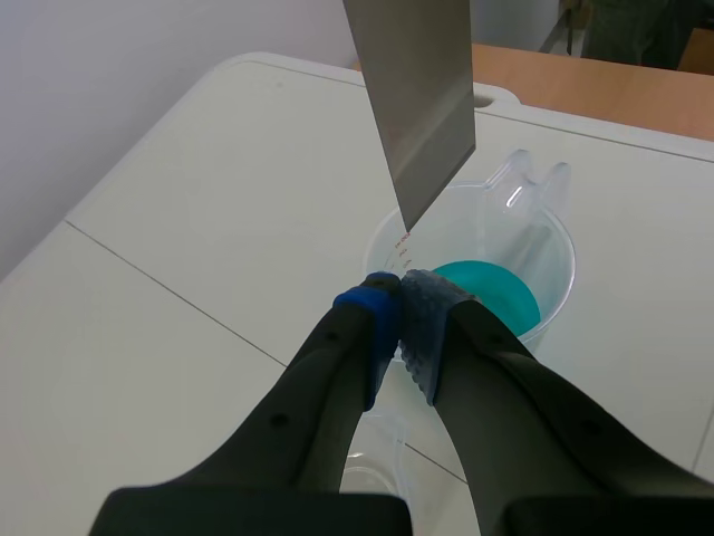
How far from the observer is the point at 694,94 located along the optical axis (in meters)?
0.589

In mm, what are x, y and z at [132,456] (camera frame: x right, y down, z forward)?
(-158, 124, 300)

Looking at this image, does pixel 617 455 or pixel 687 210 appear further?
pixel 687 210

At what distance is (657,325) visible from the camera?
0.810 ft

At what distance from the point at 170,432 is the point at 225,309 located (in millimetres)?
95

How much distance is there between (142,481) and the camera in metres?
0.289

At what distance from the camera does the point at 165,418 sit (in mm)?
308

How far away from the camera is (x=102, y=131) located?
0.514 metres

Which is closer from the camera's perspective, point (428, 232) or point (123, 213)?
point (428, 232)

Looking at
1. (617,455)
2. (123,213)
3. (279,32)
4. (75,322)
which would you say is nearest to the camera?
(617,455)

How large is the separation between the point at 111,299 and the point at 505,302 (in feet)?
1.063

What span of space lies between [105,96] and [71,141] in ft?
0.212

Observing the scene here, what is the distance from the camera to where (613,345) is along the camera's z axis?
24.9 cm

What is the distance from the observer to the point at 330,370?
0.083 meters

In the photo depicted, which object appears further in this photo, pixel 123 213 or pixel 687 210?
pixel 123 213

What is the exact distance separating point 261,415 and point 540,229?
0.217 m

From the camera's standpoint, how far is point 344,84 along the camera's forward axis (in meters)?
0.437

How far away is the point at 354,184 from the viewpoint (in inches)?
14.43

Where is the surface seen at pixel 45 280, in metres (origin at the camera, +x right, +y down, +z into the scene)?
(-0.299, 0.004, 0.411)

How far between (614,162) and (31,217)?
57.7cm

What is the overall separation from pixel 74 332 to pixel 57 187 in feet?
0.729

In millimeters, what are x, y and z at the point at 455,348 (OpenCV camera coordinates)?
(22, 17, 101)

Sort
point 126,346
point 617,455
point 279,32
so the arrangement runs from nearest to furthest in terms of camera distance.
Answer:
point 617,455
point 126,346
point 279,32
